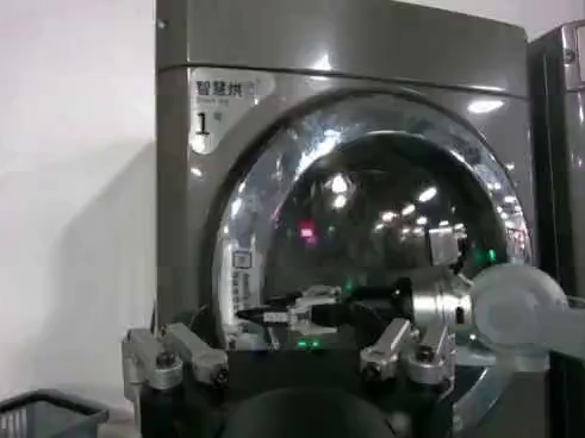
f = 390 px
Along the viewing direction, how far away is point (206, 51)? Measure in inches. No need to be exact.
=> 22
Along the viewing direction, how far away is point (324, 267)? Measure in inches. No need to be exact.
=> 25
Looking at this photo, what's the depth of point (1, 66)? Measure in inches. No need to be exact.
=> 45
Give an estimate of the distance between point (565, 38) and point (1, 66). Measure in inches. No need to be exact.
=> 57
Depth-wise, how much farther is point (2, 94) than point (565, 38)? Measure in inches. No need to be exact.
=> 12
